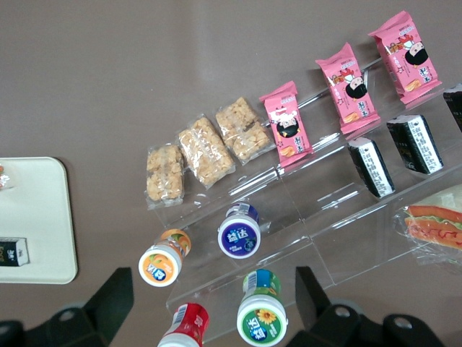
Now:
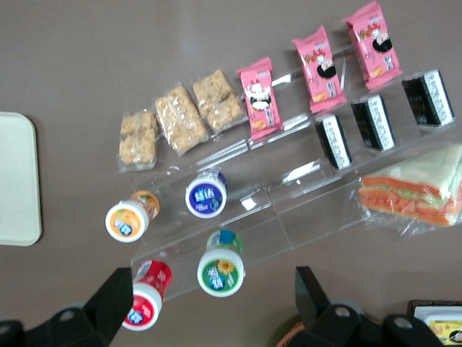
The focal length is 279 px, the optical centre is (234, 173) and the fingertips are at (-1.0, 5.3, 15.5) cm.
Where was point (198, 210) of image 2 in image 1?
[232, 250]
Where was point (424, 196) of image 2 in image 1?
out of view
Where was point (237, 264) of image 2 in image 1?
[279, 312]
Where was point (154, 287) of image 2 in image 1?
[192, 337]
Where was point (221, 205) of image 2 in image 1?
[256, 245]
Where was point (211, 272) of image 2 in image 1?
[252, 322]
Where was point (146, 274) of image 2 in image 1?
[182, 320]
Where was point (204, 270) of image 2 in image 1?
[244, 319]
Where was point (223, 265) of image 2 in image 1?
[264, 314]
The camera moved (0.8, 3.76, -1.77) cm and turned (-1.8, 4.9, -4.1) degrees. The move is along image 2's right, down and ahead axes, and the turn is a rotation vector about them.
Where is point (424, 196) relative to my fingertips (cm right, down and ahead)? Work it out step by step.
In image 1: out of view, so can't triangulate
Depth ≈ 30.0 cm
Right of the camera ≈ 20.7 cm
Down from the camera ≈ 2.4 cm
Offset = (right, down, depth) − fingertips = (20.7, 2.4, 30.0) − (-1.0, 5.3, 15.5) = (21.7, -2.9, 14.5) cm
Between the fingers? no
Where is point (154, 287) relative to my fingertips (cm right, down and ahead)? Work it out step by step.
In image 1: (192, 337)
Lens distortion: small
Without the rotation = (192, 337) rotated by (1.8, -4.9, 4.1) degrees = (157, 324)
Disparity in y = 324 − 287 = 37 px
Pixels from centre = 324 − 173 = 151 px
Depth = (focal length × move down − pixels from centre × move ahead) ÷ disparity = (279 × 3.76 − 151 × (-1.77)) ÷ 37 = (1049.04 − (-267.27)) ÷ 37 = 1316.31 ÷ 37 = 35.6 cm
Right of the camera = (x − centre x) × depth ÷ focal length = (154 − 234) × 35.6 ÷ 279 = -10.2 cm
Down from the camera = (y − centre y) × depth ÷ focal length = (287 − 173) × 35.6 ÷ 279 = 14.5 cm
Offset = (right, down, depth) − fingertips = (-10.2, 14.5, 35.6) − (-1.0, 5.3, 15.5) = (-9.2, 9.2, 20.1) cm
Between the fingers? no
